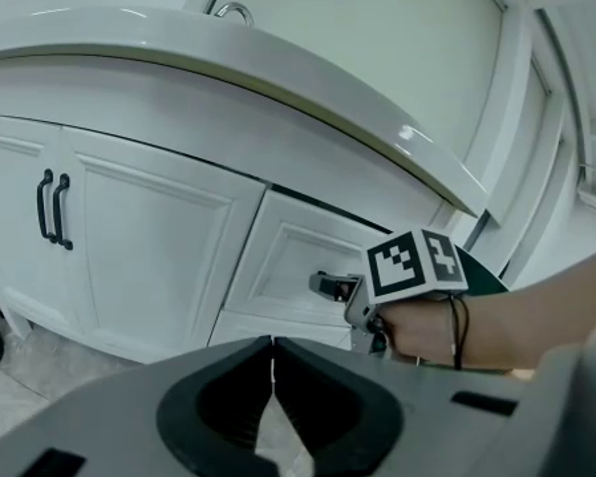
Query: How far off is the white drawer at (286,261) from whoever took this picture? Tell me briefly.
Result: Close to 29.7 cm.
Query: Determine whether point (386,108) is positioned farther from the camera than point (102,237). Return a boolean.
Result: false
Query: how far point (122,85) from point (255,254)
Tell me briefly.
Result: About 26.2 cm, straight-line.
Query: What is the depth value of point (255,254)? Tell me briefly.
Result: That's 27.8 cm.
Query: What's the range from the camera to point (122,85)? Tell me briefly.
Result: I'd say 12.7 cm.
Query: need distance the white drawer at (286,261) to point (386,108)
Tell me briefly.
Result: approx 22.9 cm
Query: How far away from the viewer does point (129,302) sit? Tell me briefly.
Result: Maybe 26.8 cm.
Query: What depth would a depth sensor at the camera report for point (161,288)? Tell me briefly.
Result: Around 26.9 cm.
